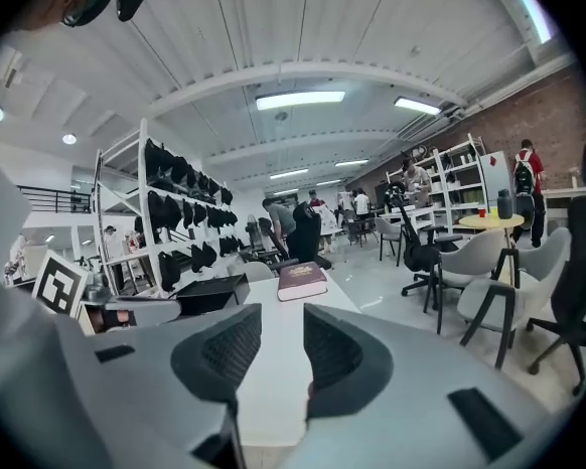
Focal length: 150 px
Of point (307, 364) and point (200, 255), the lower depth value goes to point (307, 364).
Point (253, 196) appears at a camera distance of 14.9 feet.
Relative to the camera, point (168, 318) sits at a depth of 0.5 feet.
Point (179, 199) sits 3.5 feet from the camera.
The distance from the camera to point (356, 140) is 11.3 feet.
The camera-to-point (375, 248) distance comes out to 10.6 feet.
